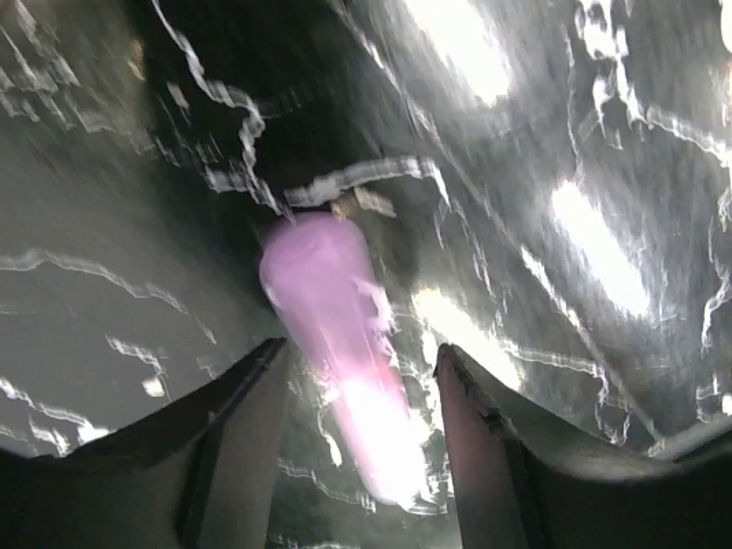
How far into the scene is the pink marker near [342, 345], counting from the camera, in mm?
154 millimeters, roughly.
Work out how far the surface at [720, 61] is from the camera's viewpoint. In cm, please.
12.9 centimeters from the camera.
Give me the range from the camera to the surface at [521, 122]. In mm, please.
Maybe 130 millimeters.
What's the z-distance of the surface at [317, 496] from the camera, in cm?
About 22.2 centimeters.
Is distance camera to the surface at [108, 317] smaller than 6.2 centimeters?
No.
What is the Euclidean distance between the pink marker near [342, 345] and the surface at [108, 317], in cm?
That's roughly 6.5 centimeters.
